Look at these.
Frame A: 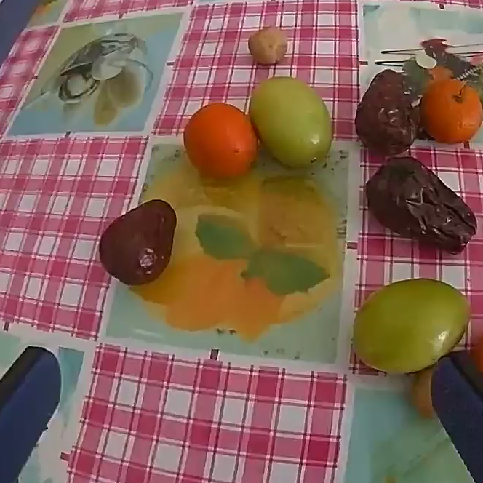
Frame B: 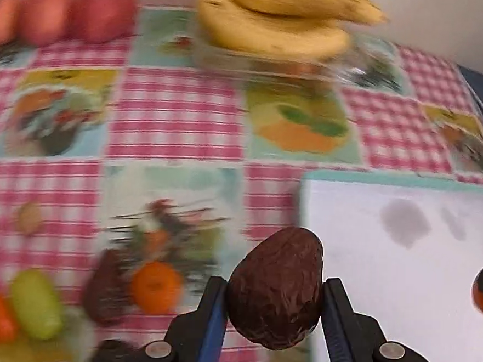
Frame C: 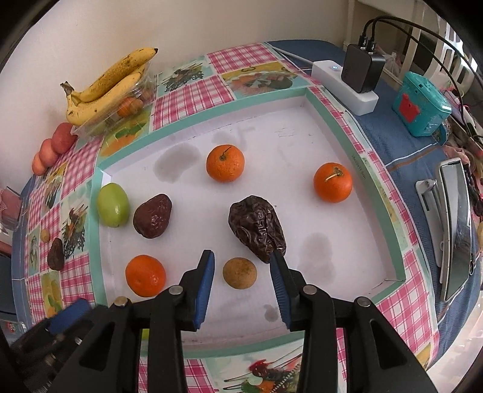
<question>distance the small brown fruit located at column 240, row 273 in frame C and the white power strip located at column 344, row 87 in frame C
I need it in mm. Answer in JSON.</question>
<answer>{"result_mm": 268}</answer>
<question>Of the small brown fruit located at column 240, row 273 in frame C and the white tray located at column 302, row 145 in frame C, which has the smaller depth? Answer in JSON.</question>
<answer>{"result": "small brown fruit"}</answer>
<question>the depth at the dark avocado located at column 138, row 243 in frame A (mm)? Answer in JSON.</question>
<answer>{"result_mm": 204}</answer>
